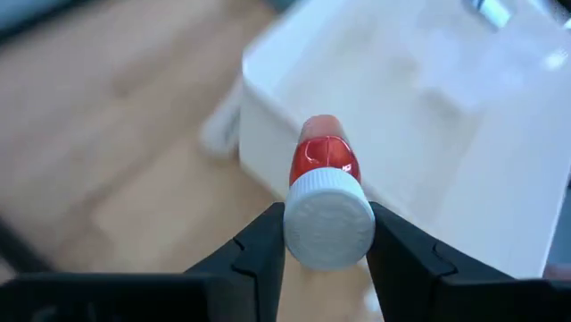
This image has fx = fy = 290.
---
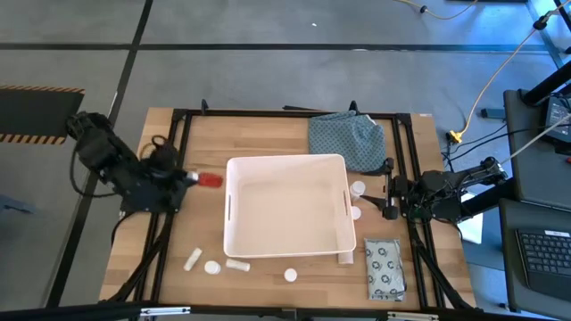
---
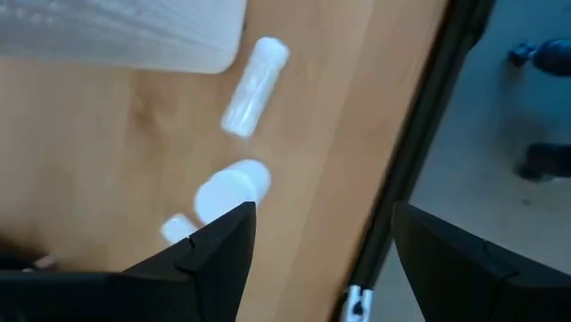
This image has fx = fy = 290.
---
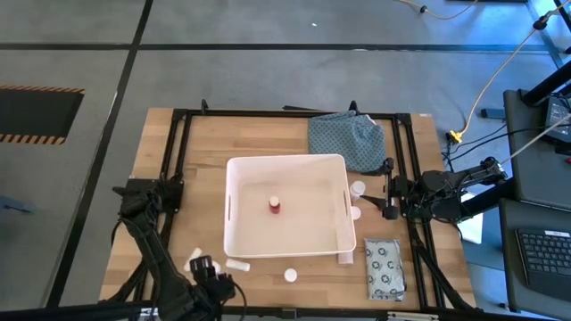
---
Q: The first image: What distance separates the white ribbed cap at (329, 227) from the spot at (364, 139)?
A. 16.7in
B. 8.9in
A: A.
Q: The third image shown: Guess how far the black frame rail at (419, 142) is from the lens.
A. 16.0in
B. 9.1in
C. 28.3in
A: B.
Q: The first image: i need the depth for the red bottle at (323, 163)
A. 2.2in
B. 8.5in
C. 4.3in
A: C.
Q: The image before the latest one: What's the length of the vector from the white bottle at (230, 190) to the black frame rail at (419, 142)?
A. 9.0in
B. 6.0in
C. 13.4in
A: B.
